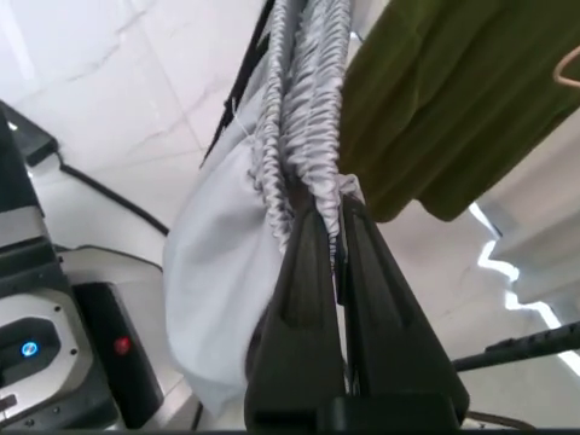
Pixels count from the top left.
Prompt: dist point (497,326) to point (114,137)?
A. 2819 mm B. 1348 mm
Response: B

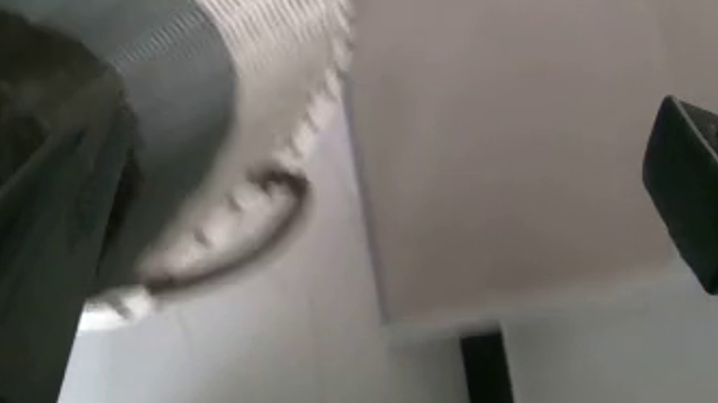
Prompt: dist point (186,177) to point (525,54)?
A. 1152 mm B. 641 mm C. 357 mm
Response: B

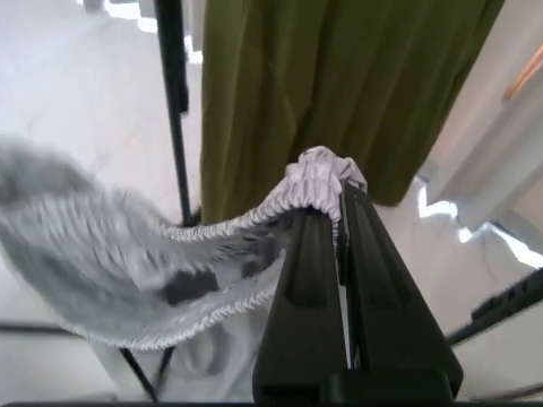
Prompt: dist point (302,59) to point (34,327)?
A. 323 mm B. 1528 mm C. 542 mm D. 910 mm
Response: D

